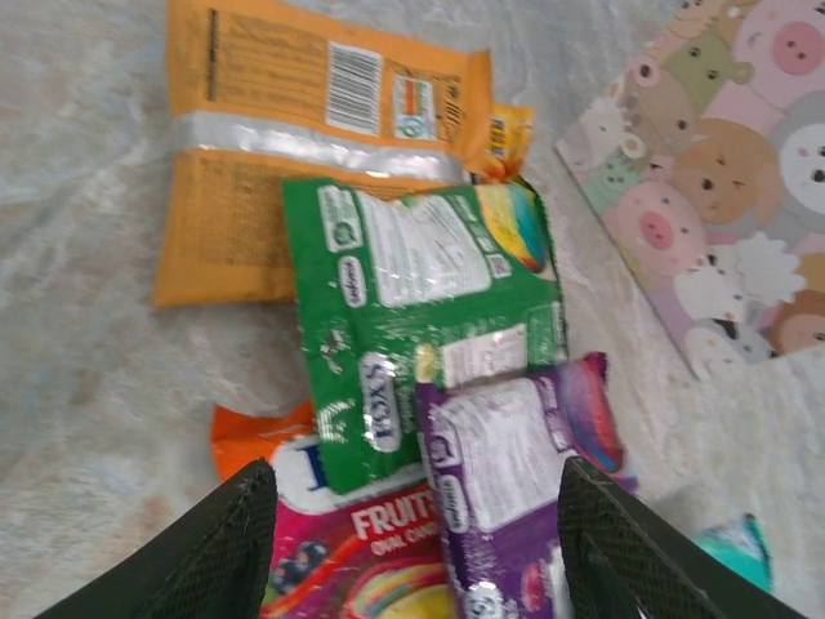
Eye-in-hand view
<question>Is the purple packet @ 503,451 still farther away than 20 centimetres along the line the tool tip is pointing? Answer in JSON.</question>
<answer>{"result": false}</answer>
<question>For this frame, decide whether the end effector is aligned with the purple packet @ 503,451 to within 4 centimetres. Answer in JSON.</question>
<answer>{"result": false}</answer>
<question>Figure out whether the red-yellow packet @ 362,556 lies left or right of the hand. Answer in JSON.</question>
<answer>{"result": "left"}</answer>
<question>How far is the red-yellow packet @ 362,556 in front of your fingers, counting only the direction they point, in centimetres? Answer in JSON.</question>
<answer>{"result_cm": 6.4}</answer>
